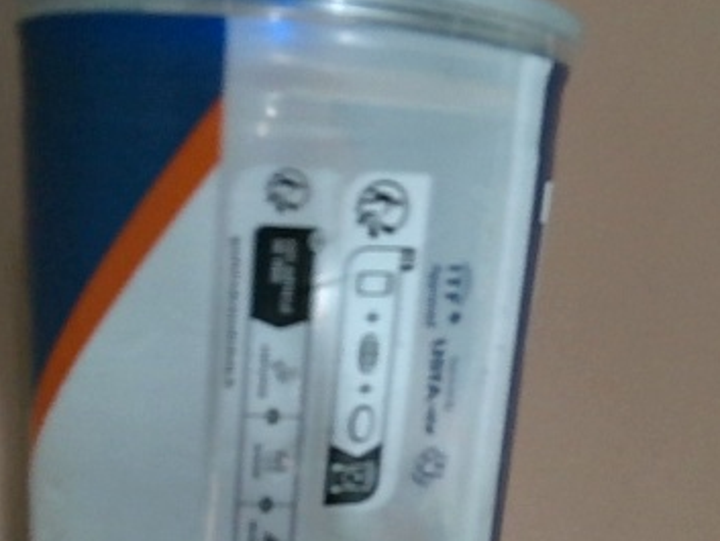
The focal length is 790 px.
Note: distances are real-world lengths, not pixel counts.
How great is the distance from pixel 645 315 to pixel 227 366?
185 millimetres

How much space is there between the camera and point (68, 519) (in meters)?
0.094

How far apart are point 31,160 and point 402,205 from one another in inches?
1.79

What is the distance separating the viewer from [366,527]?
97 mm

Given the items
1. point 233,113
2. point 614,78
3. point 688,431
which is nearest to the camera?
point 233,113

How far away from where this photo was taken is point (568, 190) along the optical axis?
231 mm

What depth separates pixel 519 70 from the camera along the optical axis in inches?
3.92

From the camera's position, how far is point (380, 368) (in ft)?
0.313

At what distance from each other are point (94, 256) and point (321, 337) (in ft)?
0.091

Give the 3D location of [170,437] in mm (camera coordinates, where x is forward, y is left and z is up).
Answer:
(90, 22, -19)

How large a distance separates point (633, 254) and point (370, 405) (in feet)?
0.545

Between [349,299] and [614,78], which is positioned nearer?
[349,299]

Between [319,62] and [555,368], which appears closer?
[319,62]

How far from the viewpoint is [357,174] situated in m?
0.091

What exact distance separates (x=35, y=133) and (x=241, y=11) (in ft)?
0.098

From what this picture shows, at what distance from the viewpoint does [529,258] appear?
0.123 metres

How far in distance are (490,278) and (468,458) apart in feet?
0.078

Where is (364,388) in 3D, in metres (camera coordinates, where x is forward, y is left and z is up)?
(0.095, 0.000, -0.014)

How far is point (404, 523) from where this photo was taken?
0.327ft

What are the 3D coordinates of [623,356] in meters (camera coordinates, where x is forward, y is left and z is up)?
(0.242, -0.081, -0.027)

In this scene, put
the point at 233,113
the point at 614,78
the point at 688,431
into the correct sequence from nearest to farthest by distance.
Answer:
the point at 233,113
the point at 614,78
the point at 688,431

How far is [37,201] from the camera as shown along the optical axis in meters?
0.095
